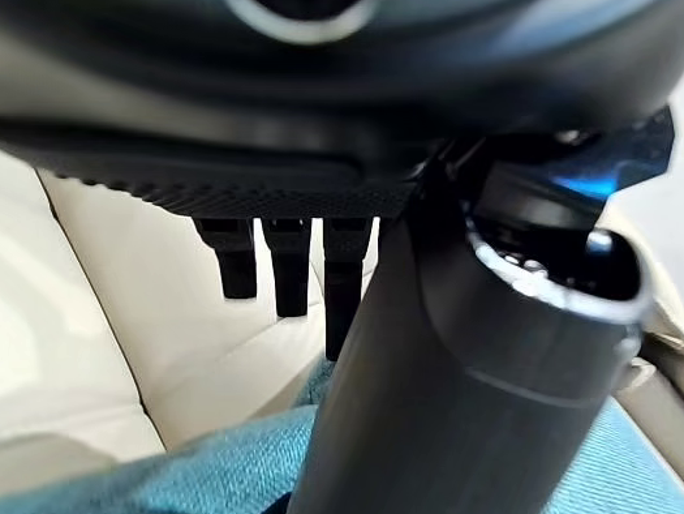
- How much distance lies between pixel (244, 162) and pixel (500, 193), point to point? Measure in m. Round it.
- 0.04 m
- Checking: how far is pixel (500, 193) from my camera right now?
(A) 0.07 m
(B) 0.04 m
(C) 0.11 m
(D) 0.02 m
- A
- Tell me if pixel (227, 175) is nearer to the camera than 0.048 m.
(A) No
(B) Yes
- A
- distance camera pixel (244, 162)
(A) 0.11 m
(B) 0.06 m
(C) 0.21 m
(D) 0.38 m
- B
